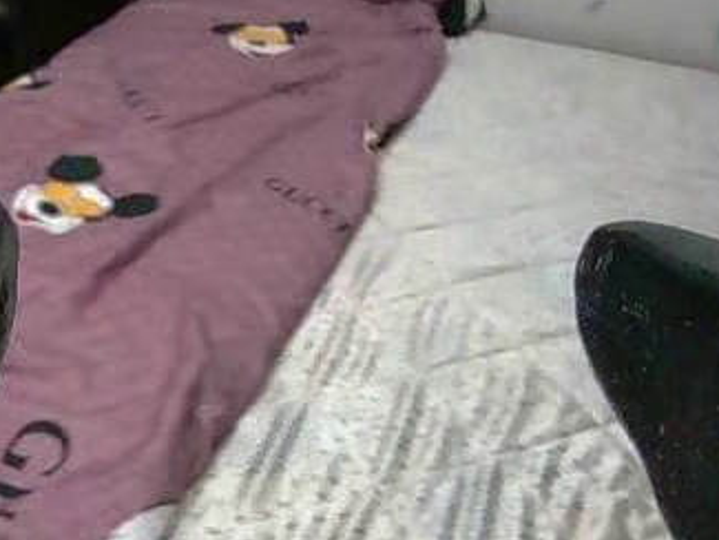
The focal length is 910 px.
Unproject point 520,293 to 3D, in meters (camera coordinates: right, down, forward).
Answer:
(0.140, 0.019, 0.820)

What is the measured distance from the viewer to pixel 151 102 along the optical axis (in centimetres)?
100.0

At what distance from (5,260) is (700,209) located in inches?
38.52

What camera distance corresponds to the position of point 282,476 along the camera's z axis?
608 mm

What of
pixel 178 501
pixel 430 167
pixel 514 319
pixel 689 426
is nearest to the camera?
pixel 689 426

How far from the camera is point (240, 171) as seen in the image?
882mm

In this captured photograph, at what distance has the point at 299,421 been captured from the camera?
2.140 feet

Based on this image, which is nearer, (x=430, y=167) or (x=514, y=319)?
(x=514, y=319)

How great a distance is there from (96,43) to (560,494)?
0.819 metres

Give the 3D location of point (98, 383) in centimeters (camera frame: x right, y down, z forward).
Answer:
(-18.1, 7.9, 61.0)

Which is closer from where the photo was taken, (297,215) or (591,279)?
(591,279)

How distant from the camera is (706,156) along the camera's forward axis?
3.622ft

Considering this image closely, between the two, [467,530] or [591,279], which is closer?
[591,279]

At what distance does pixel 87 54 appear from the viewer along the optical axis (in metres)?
1.096

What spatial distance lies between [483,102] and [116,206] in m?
0.541

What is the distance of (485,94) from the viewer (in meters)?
1.191

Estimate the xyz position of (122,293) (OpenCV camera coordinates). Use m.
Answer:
(-0.188, 0.018, 0.695)

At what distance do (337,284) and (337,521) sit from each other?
0.257m

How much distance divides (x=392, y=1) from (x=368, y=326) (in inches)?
28.16

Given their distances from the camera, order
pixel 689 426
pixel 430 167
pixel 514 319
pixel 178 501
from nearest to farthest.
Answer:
1. pixel 689 426
2. pixel 178 501
3. pixel 514 319
4. pixel 430 167

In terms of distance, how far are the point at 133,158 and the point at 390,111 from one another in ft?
1.057

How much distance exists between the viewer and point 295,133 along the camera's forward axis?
3.175 ft

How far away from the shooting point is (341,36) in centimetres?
121.4
